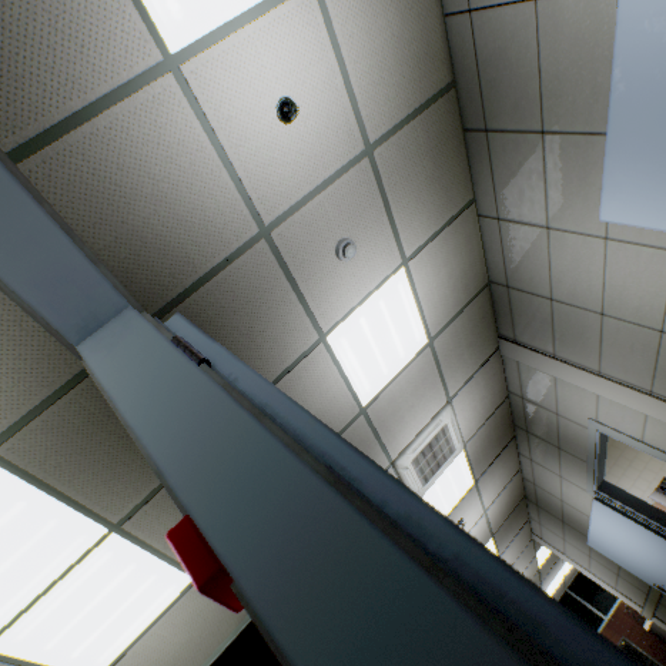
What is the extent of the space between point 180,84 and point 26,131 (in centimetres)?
77

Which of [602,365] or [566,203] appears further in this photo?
[602,365]

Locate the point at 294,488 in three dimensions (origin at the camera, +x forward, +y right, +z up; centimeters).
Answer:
(74, -6, -26)

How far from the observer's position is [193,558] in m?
0.73

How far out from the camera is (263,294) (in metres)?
3.19

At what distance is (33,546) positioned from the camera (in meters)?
2.75

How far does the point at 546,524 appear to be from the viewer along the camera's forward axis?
8.22m

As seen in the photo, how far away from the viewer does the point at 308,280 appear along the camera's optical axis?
340 cm

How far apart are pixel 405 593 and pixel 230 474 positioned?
38cm

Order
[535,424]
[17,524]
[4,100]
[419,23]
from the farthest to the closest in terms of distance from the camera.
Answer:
1. [535,424]
2. [419,23]
3. [17,524]
4. [4,100]

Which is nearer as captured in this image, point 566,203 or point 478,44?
point 478,44

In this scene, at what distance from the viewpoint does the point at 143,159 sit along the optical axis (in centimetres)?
248

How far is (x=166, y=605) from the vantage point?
355cm

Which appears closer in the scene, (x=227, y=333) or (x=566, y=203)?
(x=227, y=333)

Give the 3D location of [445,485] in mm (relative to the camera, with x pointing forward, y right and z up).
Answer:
(5893, 1506, -2050)

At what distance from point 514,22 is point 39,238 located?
3.19 metres

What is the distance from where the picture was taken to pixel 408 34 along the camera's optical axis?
10.7 feet

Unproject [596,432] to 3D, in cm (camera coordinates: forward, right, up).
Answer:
(524, 313, -120)

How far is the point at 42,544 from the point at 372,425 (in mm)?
2806

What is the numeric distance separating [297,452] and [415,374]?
3.88 m

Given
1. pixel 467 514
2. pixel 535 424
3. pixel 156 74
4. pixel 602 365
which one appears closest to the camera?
pixel 156 74

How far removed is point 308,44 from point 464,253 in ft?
7.66

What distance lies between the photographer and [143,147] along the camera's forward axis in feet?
8.10
